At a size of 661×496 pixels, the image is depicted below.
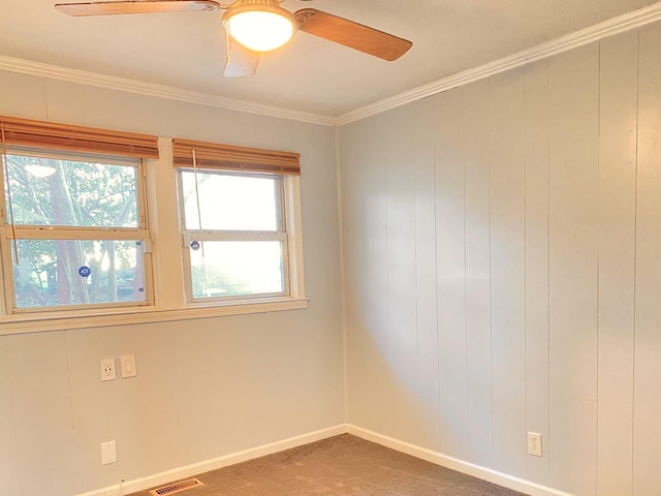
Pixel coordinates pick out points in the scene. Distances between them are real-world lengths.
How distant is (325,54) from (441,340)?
176 centimetres

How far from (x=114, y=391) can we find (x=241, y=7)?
2138 mm

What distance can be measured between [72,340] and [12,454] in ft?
1.93

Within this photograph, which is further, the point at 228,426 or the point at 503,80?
the point at 228,426

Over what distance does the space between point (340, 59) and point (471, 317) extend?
5.23 ft

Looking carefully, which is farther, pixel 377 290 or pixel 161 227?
pixel 377 290

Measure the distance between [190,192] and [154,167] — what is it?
272 mm

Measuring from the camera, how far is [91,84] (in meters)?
2.53

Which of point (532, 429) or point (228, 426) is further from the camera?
point (228, 426)

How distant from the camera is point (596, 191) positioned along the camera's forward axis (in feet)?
7.16

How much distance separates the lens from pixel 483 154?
8.57 ft

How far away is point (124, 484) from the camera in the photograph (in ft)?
8.49

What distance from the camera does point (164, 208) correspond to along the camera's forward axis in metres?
2.76

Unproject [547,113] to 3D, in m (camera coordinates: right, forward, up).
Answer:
(1.09, 2.34, 0.67)

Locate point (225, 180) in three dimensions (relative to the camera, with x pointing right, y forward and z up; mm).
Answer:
(-690, 3076, 445)

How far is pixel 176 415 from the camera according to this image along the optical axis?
2.77 metres

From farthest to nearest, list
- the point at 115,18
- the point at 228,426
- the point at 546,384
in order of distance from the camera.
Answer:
the point at 228,426 > the point at 546,384 > the point at 115,18

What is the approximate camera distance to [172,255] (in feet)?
9.12

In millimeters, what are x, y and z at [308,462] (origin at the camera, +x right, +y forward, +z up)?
(-141, 2965, -1359)

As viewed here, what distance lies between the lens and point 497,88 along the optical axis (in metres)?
2.54

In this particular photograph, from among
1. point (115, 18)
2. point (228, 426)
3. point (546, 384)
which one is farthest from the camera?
point (228, 426)

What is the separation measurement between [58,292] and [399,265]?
2.00 m

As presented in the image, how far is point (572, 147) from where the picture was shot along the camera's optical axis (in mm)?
2256
